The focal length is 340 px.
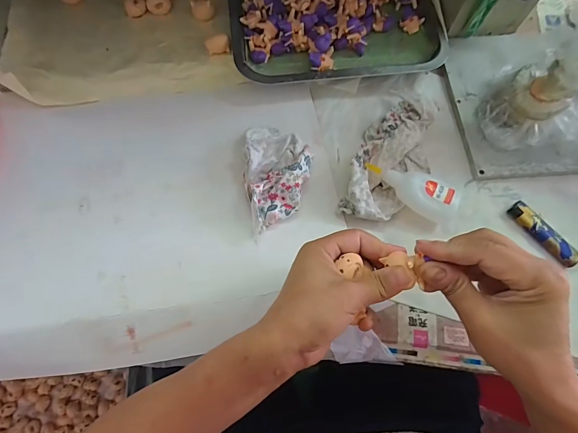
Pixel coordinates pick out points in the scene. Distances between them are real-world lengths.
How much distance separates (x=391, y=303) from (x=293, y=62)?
308 mm

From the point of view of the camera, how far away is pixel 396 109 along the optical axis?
41.3cm

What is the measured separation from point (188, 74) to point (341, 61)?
193 mm

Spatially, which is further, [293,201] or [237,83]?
[237,83]

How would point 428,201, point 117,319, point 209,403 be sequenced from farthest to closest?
point 428,201, point 117,319, point 209,403

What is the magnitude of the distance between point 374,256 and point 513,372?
11.9 centimetres

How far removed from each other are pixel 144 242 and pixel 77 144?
0.14 metres

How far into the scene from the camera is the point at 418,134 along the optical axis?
1.298 ft

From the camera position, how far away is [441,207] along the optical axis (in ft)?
1.18

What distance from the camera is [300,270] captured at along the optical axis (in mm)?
268

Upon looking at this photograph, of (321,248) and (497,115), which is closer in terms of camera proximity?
(321,248)

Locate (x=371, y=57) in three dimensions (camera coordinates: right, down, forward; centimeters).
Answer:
(10.4, -20.1, 43.8)

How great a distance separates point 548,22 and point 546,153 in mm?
225

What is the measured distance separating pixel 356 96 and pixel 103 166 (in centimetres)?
31.1

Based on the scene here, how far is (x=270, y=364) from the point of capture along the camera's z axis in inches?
9.67

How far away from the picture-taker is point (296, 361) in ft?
0.83

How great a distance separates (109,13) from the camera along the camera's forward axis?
0.45 m

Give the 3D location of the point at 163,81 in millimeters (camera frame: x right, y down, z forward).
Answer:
(-155, -166, 419)

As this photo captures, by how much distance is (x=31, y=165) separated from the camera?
36.8 centimetres

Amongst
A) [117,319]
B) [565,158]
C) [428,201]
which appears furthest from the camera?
[565,158]

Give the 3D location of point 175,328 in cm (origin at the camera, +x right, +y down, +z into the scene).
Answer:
(-11.0, 10.9, 33.3)

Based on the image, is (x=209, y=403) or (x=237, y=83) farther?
(x=237, y=83)

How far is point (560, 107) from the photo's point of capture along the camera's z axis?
37.2 cm
